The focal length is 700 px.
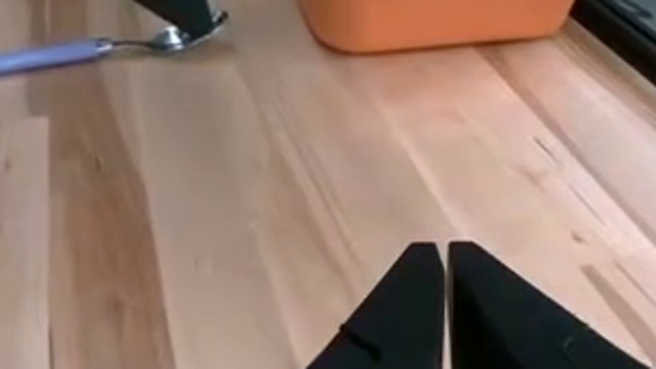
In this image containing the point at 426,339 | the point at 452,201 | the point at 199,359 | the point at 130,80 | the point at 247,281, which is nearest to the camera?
the point at 426,339

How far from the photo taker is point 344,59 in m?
0.446

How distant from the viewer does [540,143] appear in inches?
15.07

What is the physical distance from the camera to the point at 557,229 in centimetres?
32.9

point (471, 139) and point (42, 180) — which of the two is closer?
point (42, 180)

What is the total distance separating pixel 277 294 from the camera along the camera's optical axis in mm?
295

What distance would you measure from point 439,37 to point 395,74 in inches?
1.62

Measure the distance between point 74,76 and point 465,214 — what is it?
24.2 centimetres

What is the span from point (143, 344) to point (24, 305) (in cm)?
5.3

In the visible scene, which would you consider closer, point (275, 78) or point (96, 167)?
point (96, 167)

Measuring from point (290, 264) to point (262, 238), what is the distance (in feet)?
0.066

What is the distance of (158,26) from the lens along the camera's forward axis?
18.48 inches

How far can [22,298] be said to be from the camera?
0.952 feet

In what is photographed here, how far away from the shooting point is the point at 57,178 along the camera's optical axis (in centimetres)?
34.8

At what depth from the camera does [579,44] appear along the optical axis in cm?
47.4

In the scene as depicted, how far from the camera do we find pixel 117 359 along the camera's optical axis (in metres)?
0.269

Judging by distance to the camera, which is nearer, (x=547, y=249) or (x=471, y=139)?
(x=547, y=249)

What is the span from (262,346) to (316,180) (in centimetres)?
10.2

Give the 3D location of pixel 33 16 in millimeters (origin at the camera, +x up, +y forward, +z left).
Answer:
(112, 472, 194)

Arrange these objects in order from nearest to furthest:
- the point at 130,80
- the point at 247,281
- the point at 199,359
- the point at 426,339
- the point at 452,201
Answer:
1. the point at 426,339
2. the point at 199,359
3. the point at 247,281
4. the point at 452,201
5. the point at 130,80

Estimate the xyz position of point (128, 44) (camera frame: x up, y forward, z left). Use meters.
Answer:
(0.088, 0.443, 0.123)

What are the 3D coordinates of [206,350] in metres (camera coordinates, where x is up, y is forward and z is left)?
(-0.063, 0.273, 0.046)

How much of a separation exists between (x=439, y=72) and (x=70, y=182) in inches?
8.84
